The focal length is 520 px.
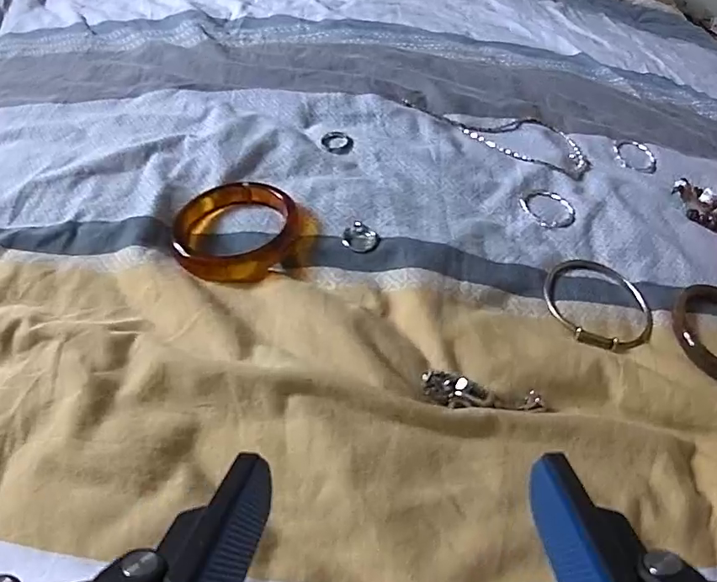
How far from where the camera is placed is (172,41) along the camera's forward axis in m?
0.517

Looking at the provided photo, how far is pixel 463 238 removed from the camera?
0.999ft

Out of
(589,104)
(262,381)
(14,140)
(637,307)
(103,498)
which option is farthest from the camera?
(589,104)

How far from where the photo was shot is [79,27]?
0.582 meters

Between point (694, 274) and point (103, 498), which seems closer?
point (103, 498)

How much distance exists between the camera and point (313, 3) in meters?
0.642

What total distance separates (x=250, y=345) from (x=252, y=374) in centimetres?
2.0

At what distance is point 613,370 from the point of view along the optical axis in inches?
9.50

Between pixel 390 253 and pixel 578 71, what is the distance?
0.432 m

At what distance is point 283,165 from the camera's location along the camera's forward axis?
34.2cm

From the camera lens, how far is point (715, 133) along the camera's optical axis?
0.472m

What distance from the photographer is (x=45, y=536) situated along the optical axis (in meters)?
0.167

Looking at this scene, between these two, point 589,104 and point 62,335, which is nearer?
point 62,335

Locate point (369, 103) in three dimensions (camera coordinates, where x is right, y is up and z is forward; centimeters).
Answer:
(0.7, 15.4, 40.6)

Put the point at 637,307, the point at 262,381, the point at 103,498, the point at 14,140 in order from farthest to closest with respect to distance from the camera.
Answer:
the point at 14,140 > the point at 637,307 > the point at 262,381 > the point at 103,498

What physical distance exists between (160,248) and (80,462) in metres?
0.132

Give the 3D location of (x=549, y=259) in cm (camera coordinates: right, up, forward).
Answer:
(11.7, 2.1, 30.4)

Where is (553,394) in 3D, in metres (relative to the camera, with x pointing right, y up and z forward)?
(0.094, -0.050, 0.235)

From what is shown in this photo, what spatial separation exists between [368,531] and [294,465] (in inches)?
1.54

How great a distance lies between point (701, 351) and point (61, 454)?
33.7 centimetres

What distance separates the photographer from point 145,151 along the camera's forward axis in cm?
34.0

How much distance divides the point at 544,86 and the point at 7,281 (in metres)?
0.506

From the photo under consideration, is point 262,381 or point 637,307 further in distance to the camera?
point 637,307
